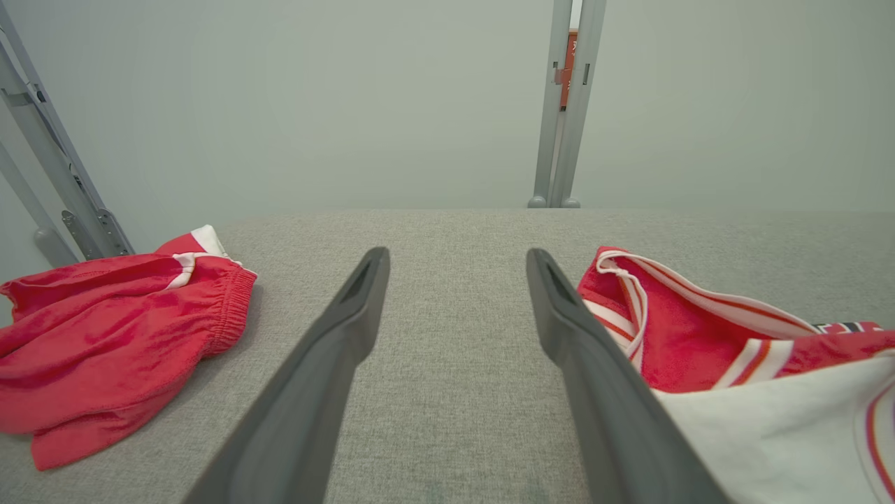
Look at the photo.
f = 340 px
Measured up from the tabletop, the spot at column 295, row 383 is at 13.1 cm.
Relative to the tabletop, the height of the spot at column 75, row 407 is 2.0 cm.
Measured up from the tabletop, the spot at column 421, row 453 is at 0.0 cm.
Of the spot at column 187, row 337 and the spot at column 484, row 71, the spot at column 187, row 337 is lower.
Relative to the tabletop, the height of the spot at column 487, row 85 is 8.7 cm.
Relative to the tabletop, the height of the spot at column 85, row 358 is 2.6 cm.
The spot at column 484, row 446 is 0.0 cm above the tabletop.
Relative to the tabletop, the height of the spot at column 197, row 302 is 3.6 cm.
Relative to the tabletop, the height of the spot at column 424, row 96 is 7.4 cm.
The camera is 18.5 cm above the tabletop.
